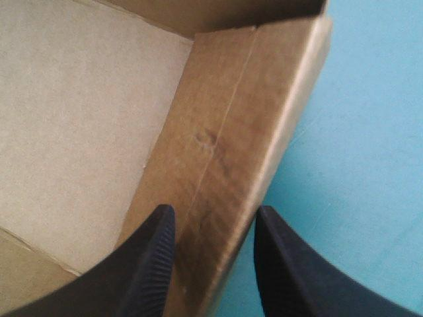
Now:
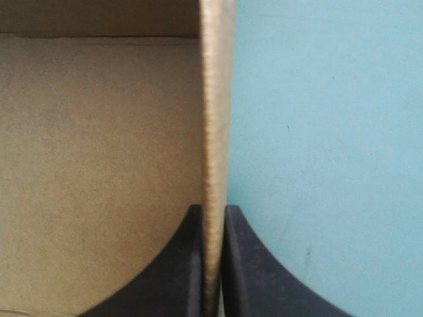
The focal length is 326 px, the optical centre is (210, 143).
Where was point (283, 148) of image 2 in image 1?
out of view
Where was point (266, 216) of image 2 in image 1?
[366, 204]
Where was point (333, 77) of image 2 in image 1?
out of view
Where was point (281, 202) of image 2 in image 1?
[405, 185]
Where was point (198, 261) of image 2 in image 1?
on the gripper
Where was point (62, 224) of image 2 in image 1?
out of view
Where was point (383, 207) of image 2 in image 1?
out of view
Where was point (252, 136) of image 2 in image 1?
[383, 39]
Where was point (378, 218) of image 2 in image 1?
out of view
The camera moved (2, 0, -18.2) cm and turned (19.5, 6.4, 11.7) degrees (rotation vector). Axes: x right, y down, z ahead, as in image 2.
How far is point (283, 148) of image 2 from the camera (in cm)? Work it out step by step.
Match in image 1: out of view, so can't triangulate
Depth ≈ 38.7 cm
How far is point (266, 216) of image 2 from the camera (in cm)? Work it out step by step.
Match in image 1: (366, 204)
Lens distortion: small
Without the rotation = (366, 204) rotated by (-19.5, -6.4, -11.7) degrees = (359, 291)
Disparity in x = 359 - 266 = 93 px
Pixels from centre = 359 - 210 = 149 px
Depth = (focal length · move right - pixels from centre · move ahead) / disparity = (326 · 2 - 149 · (-18.2)) / 93 = (652 - (-2711.8)) / 93 = 3363.8 / 93 = 36.2 cm
